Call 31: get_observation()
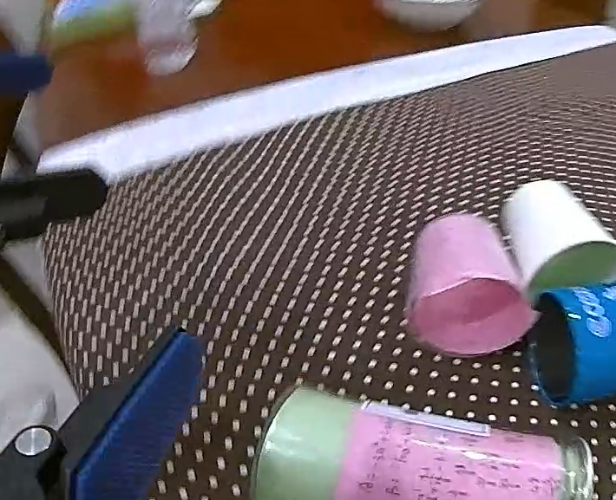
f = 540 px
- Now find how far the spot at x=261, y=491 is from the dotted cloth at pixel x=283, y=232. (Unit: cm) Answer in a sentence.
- The vector from the dotted cloth at pixel x=283, y=232 to the spot at x=261, y=491 has a length of 20.8 centimeters.
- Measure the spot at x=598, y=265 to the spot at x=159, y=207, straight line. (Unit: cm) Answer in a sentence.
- A string stretched from the spot at x=598, y=265 to the spot at x=159, y=207 would measure 30.4 centimeters.
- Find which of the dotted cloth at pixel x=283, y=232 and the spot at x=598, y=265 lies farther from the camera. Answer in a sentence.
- Given the dotted cloth at pixel x=283, y=232 and the spot at x=598, y=265, the farther one from the lens is the dotted cloth at pixel x=283, y=232.
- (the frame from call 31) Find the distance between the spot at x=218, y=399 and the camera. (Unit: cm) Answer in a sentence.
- In camera coordinates, the spot at x=218, y=399 has a depth of 27.4 centimeters.
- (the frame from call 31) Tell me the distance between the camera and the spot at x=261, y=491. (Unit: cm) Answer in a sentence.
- The camera is separated from the spot at x=261, y=491 by 18.8 centimeters.
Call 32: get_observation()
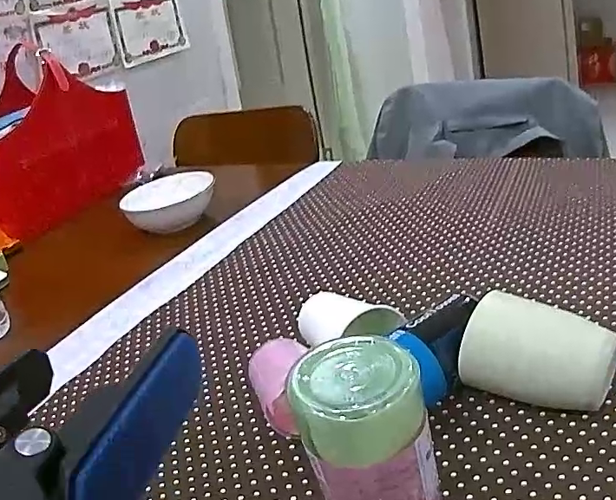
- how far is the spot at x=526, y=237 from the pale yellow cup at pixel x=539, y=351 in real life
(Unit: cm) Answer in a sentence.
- From the pale yellow cup at pixel x=539, y=351 to the spot at x=526, y=237 it is 27.9 centimeters.
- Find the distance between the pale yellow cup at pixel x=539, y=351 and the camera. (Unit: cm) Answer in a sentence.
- Looking through the camera, the pale yellow cup at pixel x=539, y=351 is about 32.6 centimeters away.
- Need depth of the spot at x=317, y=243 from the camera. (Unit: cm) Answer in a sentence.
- Along the camera's viewing axis, the spot at x=317, y=243 is 68.1 centimeters out.
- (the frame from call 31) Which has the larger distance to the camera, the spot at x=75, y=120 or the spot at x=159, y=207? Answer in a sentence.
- Measured from the camera, the farther of the spot at x=75, y=120 and the spot at x=159, y=207 is the spot at x=75, y=120.
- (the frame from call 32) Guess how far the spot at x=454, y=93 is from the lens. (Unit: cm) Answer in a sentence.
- The estimated depth of the spot at x=454, y=93 from the camera is 106.2 centimeters.
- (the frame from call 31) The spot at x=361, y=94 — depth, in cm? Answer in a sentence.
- From where the picture was taken, the spot at x=361, y=94 is about 51.4 centimeters away.
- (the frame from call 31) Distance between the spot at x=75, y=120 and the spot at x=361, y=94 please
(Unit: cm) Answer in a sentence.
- Taking depth into account, the spot at x=75, y=120 and the spot at x=361, y=94 are 29.8 centimeters apart.
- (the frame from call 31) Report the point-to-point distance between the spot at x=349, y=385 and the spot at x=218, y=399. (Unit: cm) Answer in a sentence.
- Between the spot at x=349, y=385 and the spot at x=218, y=399, the distance is 7.0 centimeters.
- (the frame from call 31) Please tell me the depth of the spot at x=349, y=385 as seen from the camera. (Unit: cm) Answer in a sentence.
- The distance between the lens and the spot at x=349, y=385 is 27.8 centimeters.
